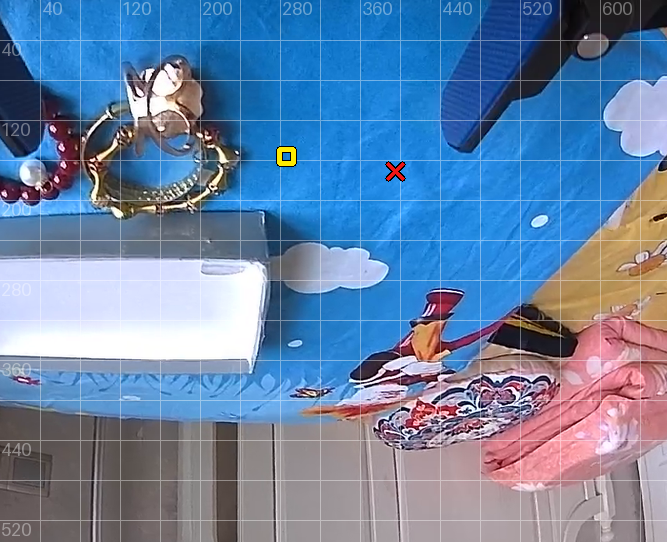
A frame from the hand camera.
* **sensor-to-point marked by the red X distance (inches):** 9.8
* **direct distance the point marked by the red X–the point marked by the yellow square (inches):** 2.3
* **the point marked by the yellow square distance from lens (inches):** 9.1
